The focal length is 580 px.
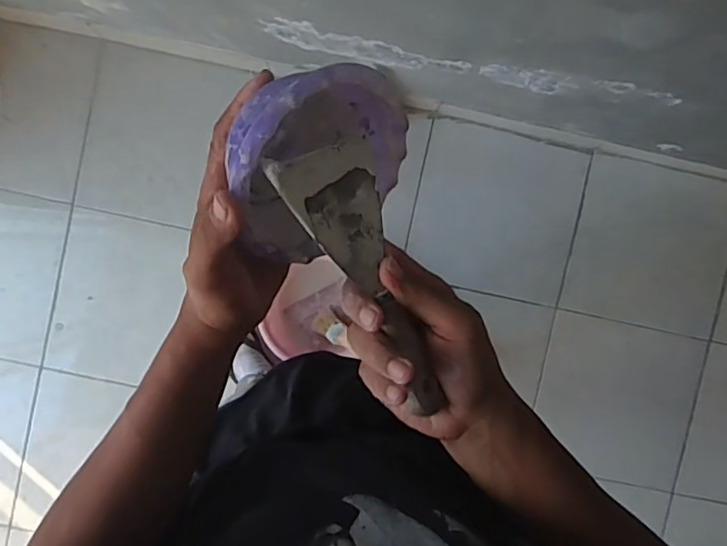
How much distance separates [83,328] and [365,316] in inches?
53.03

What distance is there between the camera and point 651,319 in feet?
4.97

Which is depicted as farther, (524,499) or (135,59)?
(135,59)

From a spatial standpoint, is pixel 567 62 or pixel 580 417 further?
pixel 580 417

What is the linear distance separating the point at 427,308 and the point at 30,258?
143.6cm

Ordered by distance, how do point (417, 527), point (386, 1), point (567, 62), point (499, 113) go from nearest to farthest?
point (417, 527) → point (386, 1) → point (567, 62) → point (499, 113)

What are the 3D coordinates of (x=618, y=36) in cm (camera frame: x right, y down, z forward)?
(36.3, -33.7, 81.7)

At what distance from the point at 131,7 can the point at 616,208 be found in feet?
3.93

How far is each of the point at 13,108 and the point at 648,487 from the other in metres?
1.87

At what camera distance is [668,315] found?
1507 millimetres

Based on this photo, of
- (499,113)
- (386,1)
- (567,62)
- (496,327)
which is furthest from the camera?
(496,327)

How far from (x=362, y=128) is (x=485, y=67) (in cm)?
75.1

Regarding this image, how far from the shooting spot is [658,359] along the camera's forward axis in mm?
1522

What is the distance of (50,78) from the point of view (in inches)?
55.11

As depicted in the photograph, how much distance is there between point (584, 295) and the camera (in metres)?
1.53

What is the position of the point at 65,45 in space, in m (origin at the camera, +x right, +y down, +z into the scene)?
(-0.712, -0.544, 1.383)

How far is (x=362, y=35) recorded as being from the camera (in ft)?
3.42

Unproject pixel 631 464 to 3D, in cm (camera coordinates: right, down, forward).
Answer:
(71.1, 50.8, 151.8)

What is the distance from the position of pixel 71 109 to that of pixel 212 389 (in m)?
1.29

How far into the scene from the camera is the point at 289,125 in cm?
36.9

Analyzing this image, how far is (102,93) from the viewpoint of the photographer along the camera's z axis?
142.0 centimetres

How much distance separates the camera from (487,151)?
1427 millimetres

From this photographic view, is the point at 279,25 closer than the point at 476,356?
No
